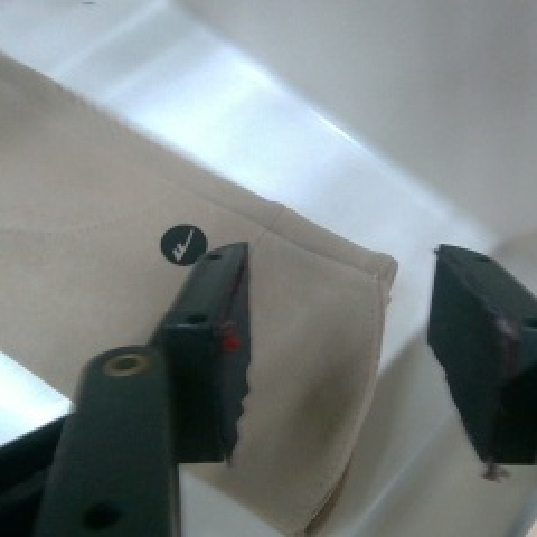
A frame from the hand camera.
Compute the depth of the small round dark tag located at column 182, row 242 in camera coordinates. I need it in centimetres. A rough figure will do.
17
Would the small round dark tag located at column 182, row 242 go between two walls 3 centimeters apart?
Yes
